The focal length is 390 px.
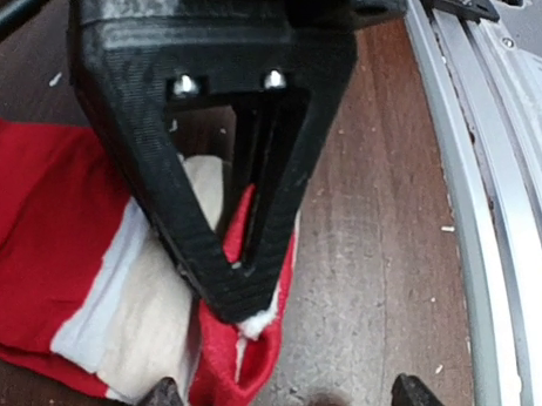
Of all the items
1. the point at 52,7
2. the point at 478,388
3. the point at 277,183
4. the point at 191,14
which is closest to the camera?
the point at 191,14

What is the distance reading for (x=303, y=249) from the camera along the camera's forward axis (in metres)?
0.137

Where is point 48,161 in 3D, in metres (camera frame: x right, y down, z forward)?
(-0.078, -0.014, 0.123)

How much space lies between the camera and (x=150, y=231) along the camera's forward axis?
11.6 cm

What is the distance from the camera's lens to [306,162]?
0.315ft

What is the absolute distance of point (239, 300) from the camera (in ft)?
0.328

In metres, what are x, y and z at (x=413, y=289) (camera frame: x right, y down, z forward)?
(0.052, 0.032, 0.136)

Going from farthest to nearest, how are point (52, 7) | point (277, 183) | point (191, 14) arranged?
point (52, 7), point (277, 183), point (191, 14)

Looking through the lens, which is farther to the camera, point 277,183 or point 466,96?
point 466,96

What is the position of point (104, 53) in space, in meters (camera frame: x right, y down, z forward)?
(-0.030, -0.026, 0.063)

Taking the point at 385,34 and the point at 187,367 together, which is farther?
the point at 385,34

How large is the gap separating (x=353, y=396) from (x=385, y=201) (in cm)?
7.6

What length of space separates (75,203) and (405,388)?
11.1 cm

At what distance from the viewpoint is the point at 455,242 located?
0.149 metres

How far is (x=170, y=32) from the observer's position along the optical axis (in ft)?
0.222

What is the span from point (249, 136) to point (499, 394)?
130 millimetres

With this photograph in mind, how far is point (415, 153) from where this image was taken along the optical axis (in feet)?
0.556

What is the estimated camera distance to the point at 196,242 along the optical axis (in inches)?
3.50

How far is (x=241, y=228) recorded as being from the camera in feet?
0.344

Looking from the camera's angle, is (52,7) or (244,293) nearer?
(244,293)

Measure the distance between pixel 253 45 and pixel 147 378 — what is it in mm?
91

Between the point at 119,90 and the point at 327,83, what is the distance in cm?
4.8

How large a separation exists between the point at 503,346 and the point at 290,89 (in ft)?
0.414
